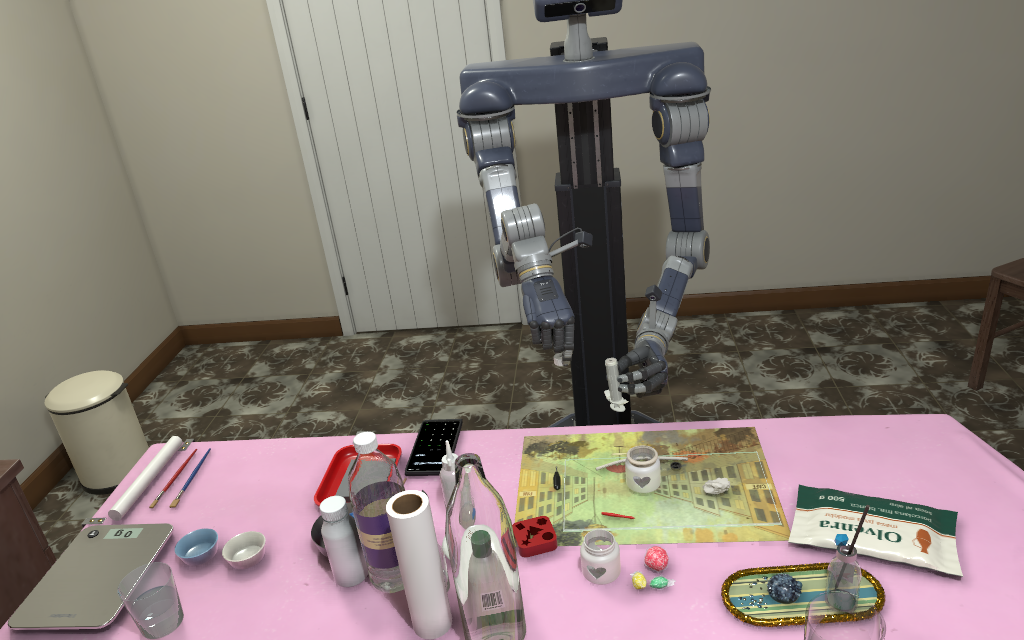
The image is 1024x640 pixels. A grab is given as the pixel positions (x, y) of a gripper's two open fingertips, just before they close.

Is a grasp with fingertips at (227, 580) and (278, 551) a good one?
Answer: Yes

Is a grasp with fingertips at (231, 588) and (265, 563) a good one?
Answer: No

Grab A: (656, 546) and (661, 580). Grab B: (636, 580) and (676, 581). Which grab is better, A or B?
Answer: A

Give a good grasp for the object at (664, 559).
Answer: [[636, 563], [675, 564]]

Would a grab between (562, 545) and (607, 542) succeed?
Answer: No

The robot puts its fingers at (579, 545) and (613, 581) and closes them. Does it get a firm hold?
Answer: Yes

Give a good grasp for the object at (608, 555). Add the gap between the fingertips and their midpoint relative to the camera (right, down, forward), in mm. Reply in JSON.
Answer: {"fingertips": [[571, 568], [632, 557]], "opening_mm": 89, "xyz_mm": [130, 350, 1120]}

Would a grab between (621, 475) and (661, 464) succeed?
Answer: Yes

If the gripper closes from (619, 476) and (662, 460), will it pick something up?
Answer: Yes

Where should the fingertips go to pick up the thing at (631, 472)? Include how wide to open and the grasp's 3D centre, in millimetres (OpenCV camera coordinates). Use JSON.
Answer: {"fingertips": [[620, 469], [665, 468]], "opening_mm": 74, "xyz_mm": [217, 248, 1291]}

